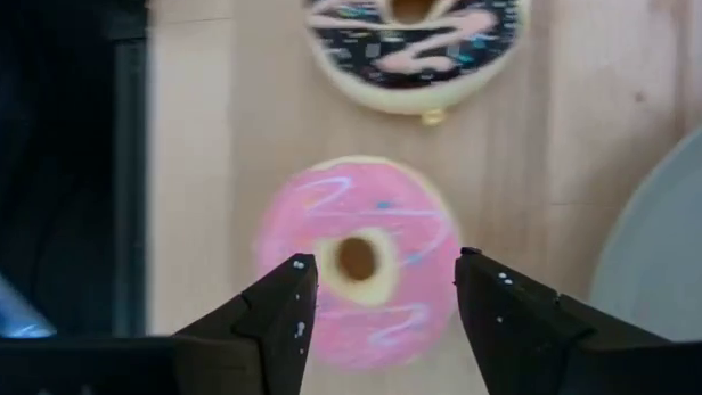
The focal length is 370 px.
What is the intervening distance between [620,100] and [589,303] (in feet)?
0.259

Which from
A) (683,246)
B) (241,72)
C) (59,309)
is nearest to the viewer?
(683,246)

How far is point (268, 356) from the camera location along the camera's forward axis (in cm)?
6.2

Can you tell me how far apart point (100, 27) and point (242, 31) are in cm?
7.7

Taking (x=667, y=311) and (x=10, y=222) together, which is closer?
(x=667, y=311)

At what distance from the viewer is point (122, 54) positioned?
0.598 feet

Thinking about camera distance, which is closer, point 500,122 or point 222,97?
point 500,122

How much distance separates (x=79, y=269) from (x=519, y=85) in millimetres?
228

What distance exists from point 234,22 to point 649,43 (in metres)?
0.173

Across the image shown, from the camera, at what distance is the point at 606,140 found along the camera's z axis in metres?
0.143

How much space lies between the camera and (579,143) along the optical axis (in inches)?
5.70

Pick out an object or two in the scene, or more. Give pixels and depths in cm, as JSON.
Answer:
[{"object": "dark sprinkled donut", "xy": [411, 39], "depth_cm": 12.8}, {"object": "pink sprinkled donut", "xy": [359, 263], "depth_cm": 13.9}]

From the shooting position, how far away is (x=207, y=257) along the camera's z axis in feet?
0.574

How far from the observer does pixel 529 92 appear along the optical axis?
0.148 metres

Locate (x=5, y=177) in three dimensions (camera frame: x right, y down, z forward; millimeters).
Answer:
(-189, -11, 199)

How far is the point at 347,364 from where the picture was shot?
0.136 meters

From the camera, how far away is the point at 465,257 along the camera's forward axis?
3.90 inches

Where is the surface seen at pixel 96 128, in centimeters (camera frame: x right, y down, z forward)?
(-13.0, -3.6, 18.6)
